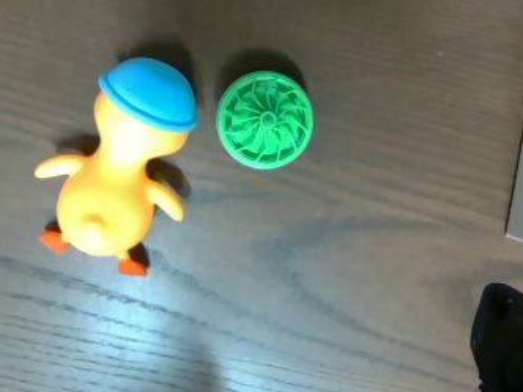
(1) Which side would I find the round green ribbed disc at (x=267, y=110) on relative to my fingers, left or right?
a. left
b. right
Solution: b
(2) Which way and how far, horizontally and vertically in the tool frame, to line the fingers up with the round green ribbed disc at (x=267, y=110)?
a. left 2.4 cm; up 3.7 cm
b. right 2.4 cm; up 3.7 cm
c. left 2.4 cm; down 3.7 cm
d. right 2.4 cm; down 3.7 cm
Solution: d
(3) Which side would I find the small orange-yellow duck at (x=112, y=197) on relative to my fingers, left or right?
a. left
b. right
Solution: a
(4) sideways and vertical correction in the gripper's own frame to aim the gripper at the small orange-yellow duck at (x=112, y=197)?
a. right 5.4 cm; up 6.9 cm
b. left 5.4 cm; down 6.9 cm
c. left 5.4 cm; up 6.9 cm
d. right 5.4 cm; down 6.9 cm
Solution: b
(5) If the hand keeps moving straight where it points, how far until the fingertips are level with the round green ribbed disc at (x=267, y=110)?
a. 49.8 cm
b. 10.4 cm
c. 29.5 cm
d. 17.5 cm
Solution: d
